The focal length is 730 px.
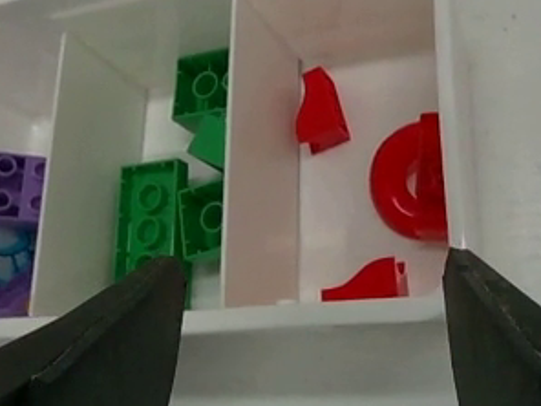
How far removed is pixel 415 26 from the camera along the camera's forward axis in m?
0.30

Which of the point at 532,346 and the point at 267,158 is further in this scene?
the point at 267,158

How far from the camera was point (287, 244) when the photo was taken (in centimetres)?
30.3

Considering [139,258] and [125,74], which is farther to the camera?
[125,74]

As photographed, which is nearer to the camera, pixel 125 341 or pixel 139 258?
pixel 125 341

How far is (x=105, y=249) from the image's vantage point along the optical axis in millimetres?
332

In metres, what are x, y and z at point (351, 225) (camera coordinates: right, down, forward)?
(0.035, 0.010, 0.307)

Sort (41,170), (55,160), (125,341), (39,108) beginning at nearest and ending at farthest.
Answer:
(125,341) → (55,160) → (41,170) → (39,108)

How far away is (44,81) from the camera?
14.46 inches

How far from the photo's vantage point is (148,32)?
0.32 meters

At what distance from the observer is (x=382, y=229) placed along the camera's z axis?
301 mm

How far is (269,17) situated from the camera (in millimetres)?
301

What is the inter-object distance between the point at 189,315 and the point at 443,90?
10.3 cm

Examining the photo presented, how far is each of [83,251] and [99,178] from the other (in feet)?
0.12

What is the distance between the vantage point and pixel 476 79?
302mm

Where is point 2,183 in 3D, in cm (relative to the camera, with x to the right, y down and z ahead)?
(-12.1, -0.9, 34.0)

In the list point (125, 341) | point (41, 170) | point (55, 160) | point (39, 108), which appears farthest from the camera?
point (39, 108)

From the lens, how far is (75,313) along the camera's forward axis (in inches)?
4.48

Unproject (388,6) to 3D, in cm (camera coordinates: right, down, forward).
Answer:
(4.8, -7.9, 28.6)

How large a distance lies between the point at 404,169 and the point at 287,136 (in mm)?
54

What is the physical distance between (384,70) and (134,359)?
0.23 meters

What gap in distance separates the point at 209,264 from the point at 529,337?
245 mm

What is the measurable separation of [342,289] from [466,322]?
0.534 feet
